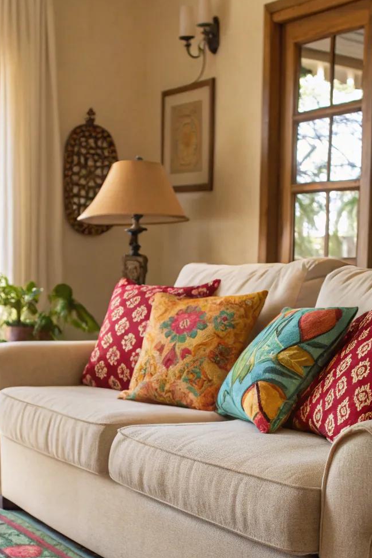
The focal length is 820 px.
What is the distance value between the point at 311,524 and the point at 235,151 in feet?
8.77

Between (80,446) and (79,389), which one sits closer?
(80,446)

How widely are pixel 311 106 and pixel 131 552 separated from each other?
222 centimetres

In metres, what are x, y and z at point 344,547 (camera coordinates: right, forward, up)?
(0.31, 1.59, -0.53)

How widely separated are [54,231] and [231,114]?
108 cm

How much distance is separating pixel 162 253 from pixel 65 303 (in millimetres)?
1011

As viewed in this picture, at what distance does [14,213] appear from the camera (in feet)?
13.5

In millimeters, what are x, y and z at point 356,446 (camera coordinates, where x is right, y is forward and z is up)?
(331, 1577, -325)

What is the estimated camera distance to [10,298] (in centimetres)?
375

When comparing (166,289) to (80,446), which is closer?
(80,446)

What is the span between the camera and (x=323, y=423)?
79.9 inches

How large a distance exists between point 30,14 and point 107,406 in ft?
8.01

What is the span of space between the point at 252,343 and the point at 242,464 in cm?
64

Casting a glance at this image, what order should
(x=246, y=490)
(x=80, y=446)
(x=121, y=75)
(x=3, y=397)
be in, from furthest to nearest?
(x=121, y=75) > (x=3, y=397) > (x=80, y=446) > (x=246, y=490)

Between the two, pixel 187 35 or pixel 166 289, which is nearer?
pixel 166 289

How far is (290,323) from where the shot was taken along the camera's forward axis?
89.9 inches

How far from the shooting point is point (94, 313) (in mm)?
4591

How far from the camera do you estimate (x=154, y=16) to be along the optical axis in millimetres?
4670

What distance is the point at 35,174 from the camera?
4.20 m

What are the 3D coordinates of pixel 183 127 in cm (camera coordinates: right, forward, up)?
(-1, 442, 80)

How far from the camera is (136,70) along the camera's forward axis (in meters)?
4.70

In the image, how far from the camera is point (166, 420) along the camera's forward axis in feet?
7.91

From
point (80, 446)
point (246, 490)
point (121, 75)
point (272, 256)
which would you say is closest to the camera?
point (246, 490)
